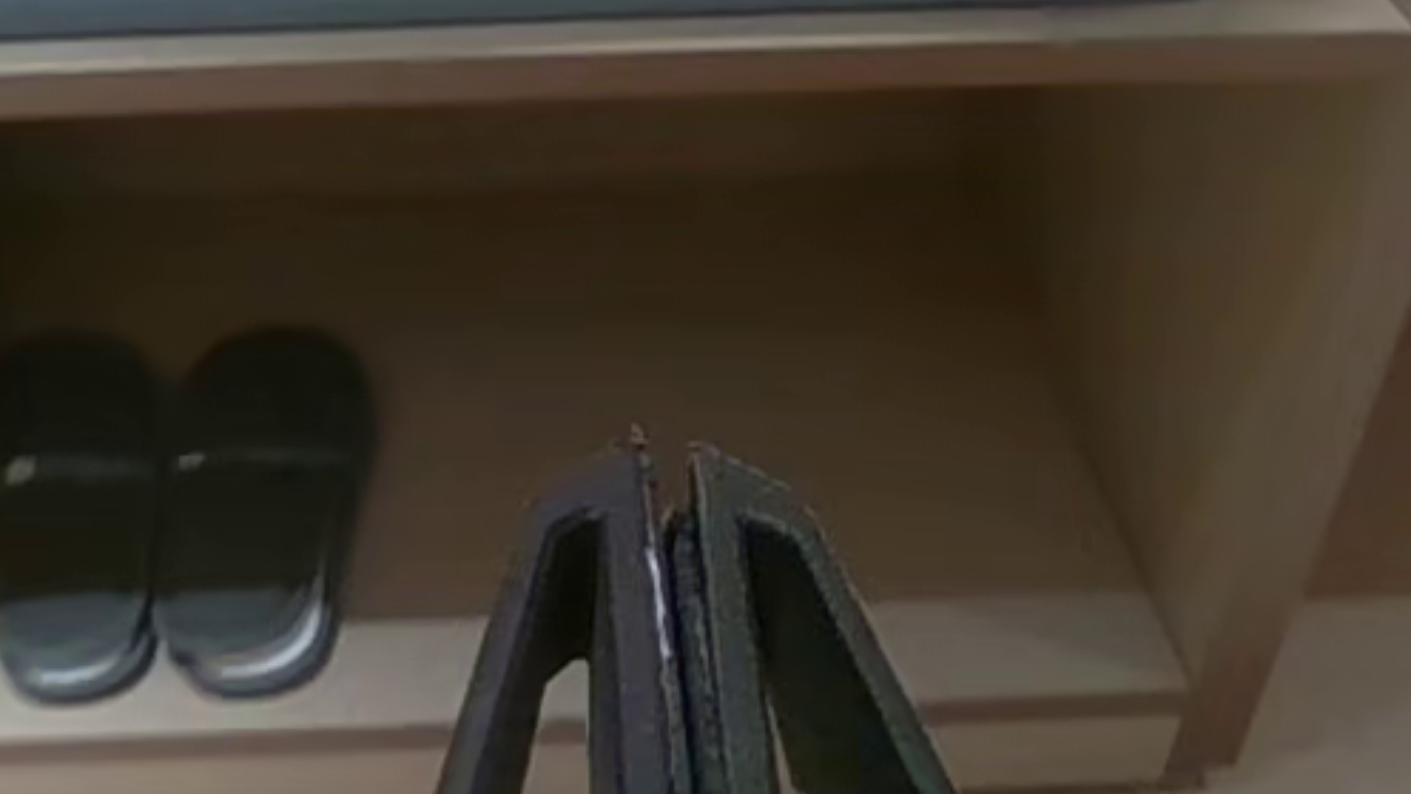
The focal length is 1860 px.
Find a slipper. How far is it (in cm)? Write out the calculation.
Position in the image: (260, 451)
Edges: (165, 499), (354, 526)
Size in pixels = sqrt((354 - 165)**2 + (526 - 499)**2) = 191 px
True size ~ 10.1 cm
Distance = focal length * true size / size in pixels = 1860 * 10.1 / 191 = 98.4 cm
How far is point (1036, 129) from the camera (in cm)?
111.2
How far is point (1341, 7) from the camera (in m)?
0.699
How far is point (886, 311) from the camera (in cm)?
116.4
